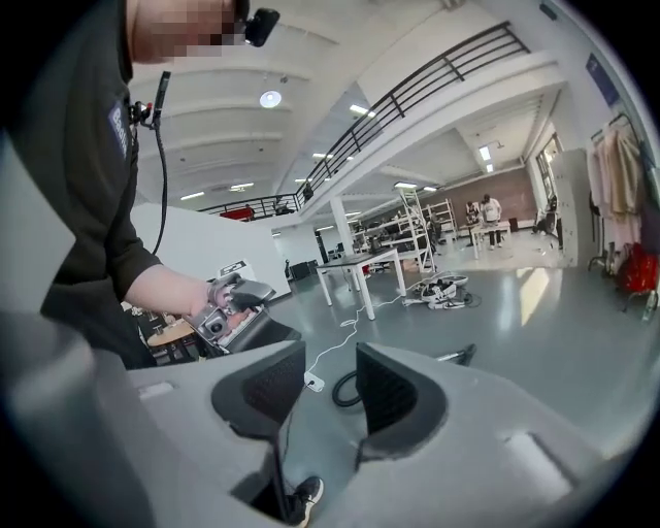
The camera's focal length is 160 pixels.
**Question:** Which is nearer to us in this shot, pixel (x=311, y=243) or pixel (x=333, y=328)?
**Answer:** pixel (x=333, y=328)

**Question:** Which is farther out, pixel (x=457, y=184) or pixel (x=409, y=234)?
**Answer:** pixel (x=457, y=184)

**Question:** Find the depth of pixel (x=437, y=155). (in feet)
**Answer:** 10.6 feet

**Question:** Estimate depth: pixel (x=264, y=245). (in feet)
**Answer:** 13.5 feet

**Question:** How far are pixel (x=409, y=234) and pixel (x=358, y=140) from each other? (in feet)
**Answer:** 8.4 feet

